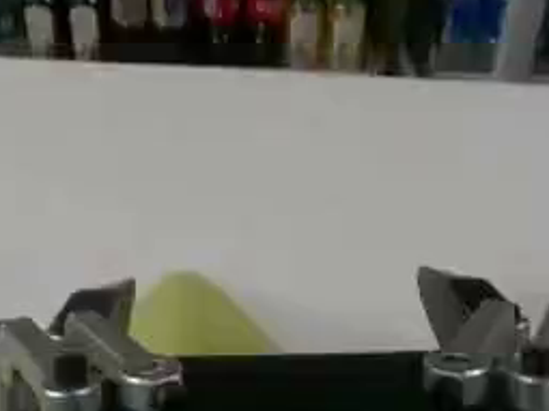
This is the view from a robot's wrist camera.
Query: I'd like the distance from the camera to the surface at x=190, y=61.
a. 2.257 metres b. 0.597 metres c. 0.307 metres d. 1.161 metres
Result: d.
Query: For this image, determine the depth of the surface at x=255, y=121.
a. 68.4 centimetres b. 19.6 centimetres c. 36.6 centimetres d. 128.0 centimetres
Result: c.
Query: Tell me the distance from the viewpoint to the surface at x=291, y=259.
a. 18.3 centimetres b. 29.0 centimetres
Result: b.
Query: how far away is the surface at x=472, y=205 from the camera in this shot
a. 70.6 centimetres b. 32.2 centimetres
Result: b.
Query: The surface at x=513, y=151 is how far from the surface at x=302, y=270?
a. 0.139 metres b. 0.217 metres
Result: a.
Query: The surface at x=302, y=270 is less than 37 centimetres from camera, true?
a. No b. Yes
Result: b.
